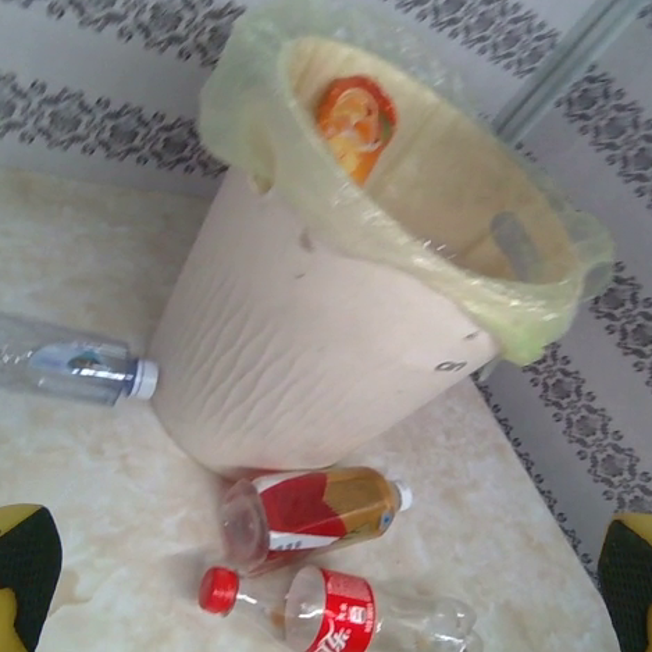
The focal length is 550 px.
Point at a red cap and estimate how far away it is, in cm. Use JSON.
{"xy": [217, 595], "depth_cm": 37.6}
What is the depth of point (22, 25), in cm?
46.0
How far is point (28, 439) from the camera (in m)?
0.41
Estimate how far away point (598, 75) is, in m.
0.73
